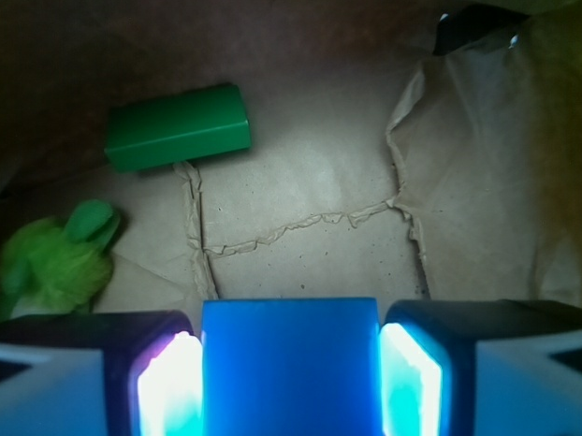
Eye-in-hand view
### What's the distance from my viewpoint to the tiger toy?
I'd need a view that shows the tiger toy, and this one doesn't.

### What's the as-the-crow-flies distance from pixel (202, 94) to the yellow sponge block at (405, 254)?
I can't spot any yellow sponge block.

### What's nearer the camera in this picture, the yellow-green plush toy or pixel (367, 259)?
The yellow-green plush toy.

### Pixel (484, 232) — depth?
Roughly 163 mm.

